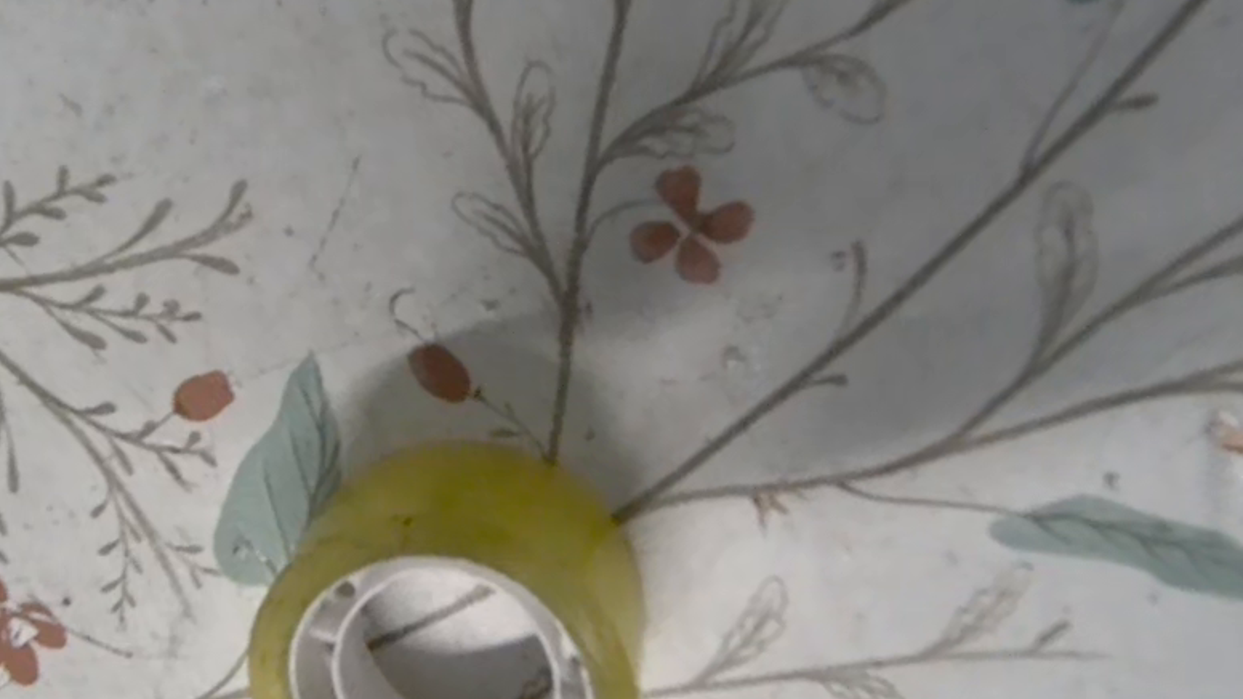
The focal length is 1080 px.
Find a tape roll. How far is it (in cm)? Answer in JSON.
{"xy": [449, 627], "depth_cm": 14.0}
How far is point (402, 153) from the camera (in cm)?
12.2
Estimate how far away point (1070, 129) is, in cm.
10.8
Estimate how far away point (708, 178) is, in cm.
11.6
